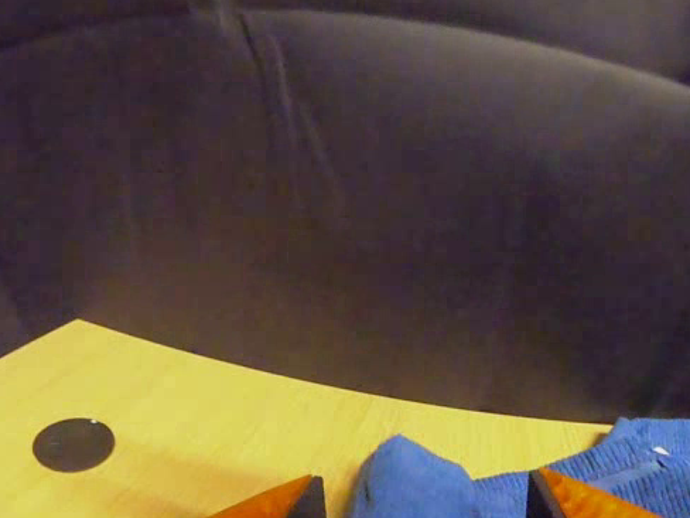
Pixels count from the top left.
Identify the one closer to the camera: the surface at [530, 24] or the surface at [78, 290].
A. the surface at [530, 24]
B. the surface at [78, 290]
A
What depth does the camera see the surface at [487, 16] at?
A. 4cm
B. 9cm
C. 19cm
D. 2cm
C
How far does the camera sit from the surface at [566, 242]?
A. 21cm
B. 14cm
A
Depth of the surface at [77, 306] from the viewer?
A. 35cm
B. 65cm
A
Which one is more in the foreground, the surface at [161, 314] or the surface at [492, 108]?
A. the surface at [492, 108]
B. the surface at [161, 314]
A
